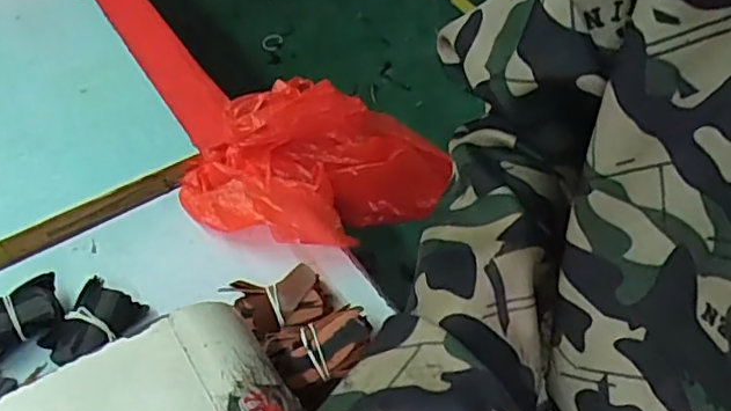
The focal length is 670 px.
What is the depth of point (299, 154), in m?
0.61
